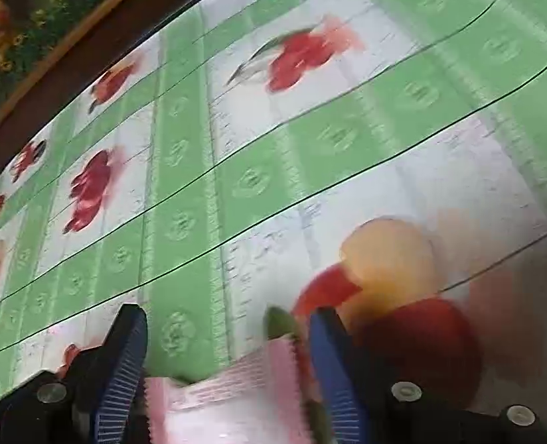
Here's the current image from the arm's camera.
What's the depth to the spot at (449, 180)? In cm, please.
15.3 centimetres
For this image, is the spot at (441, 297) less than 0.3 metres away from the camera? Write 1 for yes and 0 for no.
1
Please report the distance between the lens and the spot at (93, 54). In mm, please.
1023 millimetres
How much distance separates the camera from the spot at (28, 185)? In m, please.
0.436 metres
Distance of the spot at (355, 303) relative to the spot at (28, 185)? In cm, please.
44.3 centimetres
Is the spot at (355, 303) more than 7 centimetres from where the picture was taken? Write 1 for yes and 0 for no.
1
